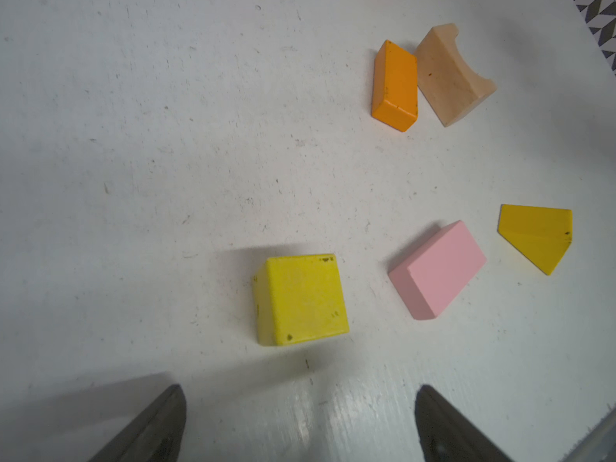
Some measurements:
Flicking between left and right images of a stereo camera here, which would appear to jump less: the yellow cube @ (302,298) or the orange bar @ (395,86)?
Answer: the orange bar
Which side of the yellow cube @ (302,298) is the orange bar @ (395,86) not on, right or left?
Answer: left
Suppose the camera were aimed squarely at the pink bar @ (437,269). Which way, left or right, should it pan to center the yellow cube @ (302,298)?
Answer: left
Ranked by vertical place in the image, with rank 1 nearest the top edge, which of the yellow cube @ (302,298) or the orange bar @ (395,86) has the higher-numbered rank?
Answer: the yellow cube
Would it be a mistake to say the pink bar @ (437,269) is farther from the camera than the yellow cube @ (302,298)?
Answer: no
